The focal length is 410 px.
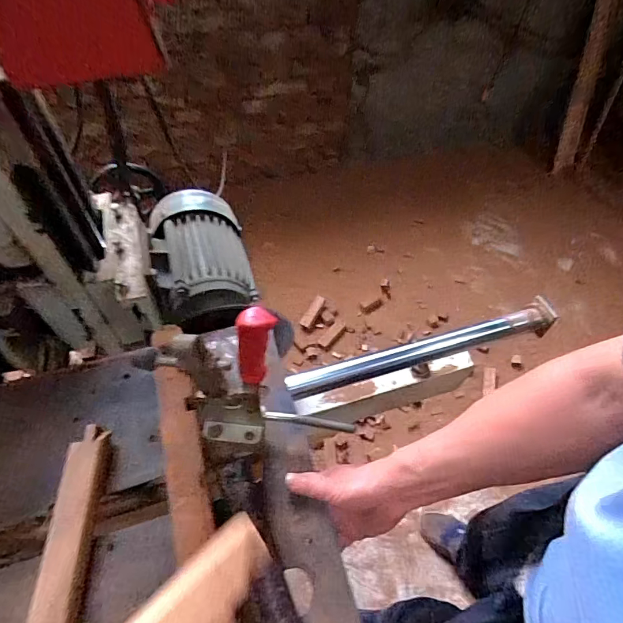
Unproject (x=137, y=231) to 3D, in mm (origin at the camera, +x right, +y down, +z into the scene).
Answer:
(-308, -141, 723)

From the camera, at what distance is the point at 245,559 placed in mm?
301

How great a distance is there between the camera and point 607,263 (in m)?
1.825

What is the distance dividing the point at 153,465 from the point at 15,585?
0.157m

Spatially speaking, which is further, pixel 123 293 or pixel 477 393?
pixel 477 393

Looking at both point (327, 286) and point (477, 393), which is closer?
point (477, 393)

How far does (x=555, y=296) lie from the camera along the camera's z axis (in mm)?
1734

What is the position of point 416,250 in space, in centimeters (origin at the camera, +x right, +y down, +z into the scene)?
(48.2, -28.1, 187.1)

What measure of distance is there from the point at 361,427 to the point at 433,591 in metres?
0.470

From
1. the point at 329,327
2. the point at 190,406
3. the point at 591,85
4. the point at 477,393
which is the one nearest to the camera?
the point at 190,406

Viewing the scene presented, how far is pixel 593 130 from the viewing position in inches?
78.98

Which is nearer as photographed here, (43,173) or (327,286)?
(43,173)

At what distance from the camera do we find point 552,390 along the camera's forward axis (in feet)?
1.183

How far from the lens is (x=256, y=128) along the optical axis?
5.881 feet

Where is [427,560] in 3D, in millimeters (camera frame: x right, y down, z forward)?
(320, 688, 1128)

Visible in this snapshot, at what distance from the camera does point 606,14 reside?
161.2 cm

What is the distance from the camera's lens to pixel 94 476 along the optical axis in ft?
1.440

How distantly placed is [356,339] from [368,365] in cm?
92.9

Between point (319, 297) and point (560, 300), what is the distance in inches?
39.82

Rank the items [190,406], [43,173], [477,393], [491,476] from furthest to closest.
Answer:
[477,393]
[43,173]
[190,406]
[491,476]

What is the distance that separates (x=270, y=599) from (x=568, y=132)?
2366 mm

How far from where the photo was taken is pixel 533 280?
1782 mm

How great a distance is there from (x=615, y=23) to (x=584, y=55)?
0.450 feet
